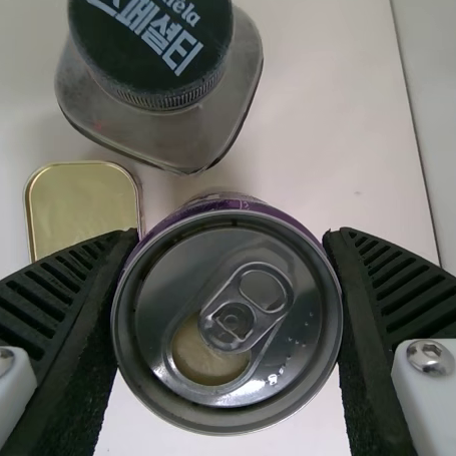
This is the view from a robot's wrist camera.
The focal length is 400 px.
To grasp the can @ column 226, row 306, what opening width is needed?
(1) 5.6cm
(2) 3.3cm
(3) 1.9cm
1
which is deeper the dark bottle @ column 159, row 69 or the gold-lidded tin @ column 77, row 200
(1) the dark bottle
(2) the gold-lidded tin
2
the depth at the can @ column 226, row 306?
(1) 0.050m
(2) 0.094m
2
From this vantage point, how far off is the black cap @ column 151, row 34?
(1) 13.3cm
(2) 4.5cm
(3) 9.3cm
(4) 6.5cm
3
